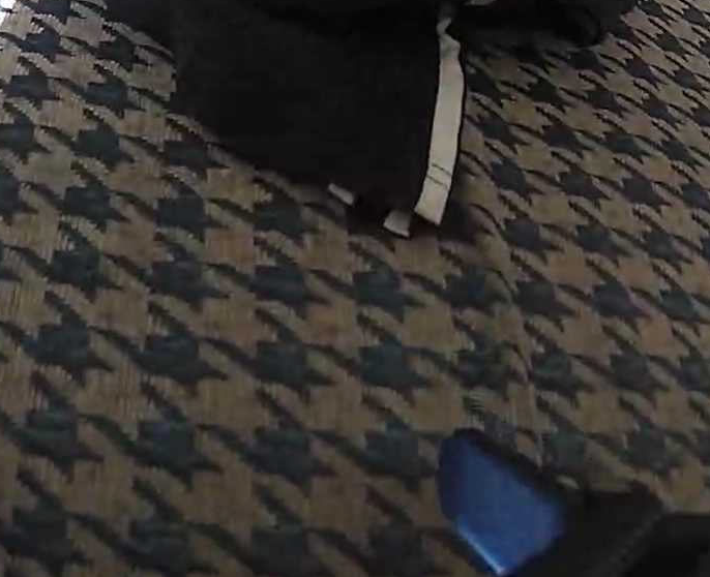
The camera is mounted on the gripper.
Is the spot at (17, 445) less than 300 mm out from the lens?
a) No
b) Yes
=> b
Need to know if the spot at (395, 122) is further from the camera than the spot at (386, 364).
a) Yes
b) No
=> a
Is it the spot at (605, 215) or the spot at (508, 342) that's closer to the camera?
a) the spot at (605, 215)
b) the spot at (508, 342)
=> b
